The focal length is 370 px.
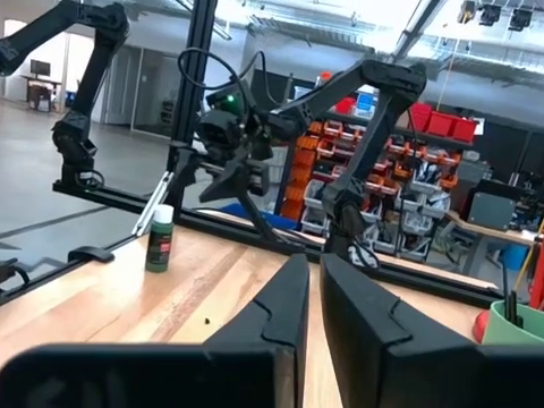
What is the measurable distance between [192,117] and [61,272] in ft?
1.216

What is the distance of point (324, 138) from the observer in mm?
2322

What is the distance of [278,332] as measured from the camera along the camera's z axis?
0.061 m

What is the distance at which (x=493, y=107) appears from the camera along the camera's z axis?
421.3cm

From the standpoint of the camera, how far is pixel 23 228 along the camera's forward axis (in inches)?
97.92

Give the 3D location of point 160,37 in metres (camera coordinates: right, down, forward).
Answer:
(-1.421, -2.113, 4.682)

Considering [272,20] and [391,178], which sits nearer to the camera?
[391,178]

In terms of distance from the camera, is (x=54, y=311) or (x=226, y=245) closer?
(x=54, y=311)

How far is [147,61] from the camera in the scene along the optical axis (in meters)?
4.792

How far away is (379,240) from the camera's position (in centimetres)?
227.9

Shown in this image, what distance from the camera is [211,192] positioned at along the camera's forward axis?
553 millimetres

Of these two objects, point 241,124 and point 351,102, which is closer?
point 241,124

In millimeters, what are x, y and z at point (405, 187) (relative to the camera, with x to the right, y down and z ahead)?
(788, -97, 2161)

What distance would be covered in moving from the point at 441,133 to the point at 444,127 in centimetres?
3.9

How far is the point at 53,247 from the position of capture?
2306 mm

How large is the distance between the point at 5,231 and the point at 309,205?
197.7 centimetres

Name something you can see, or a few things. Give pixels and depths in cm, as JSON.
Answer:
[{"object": "bottle", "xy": [159, 237], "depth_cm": 54.1}]

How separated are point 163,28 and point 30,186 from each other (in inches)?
101.85
